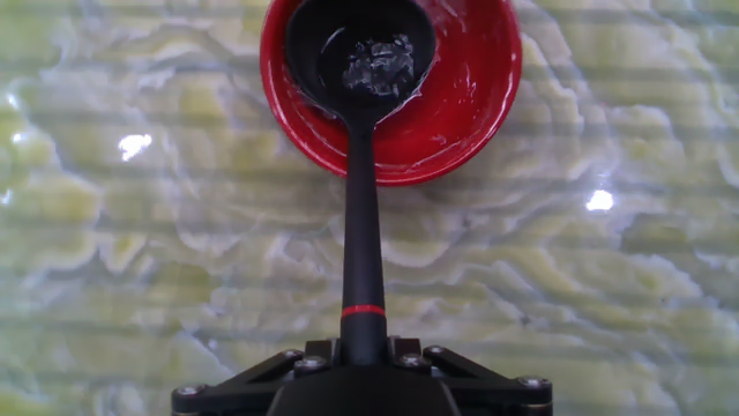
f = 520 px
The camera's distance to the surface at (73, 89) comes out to 15.4 inches.
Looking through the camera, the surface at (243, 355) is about 15.4 inches away.
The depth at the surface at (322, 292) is 15.2 inches.
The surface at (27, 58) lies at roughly 15.4 inches from the camera.
